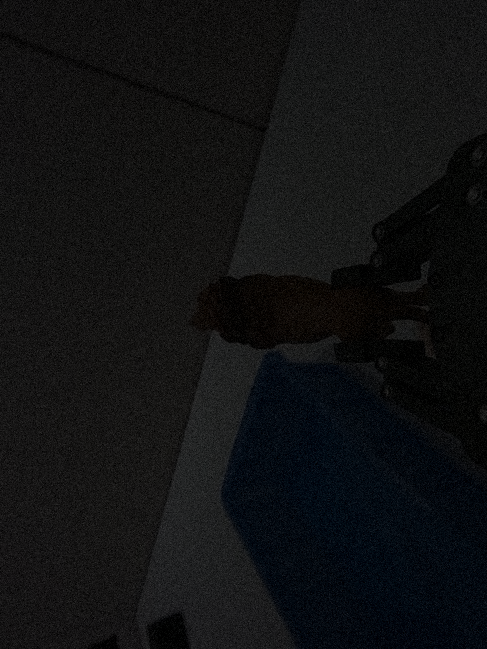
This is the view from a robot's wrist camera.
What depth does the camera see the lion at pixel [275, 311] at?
~0.165 metres
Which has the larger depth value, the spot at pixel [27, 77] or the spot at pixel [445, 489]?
The spot at pixel [27, 77]
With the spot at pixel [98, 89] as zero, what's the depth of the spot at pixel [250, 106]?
~0.077 metres
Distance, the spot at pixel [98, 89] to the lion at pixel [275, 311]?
~0.375 metres
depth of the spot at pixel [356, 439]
~0.260 metres
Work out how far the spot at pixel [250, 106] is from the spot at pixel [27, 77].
~0.240 metres
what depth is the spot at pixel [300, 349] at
~0.423 metres
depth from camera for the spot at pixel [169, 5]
~0.399 metres
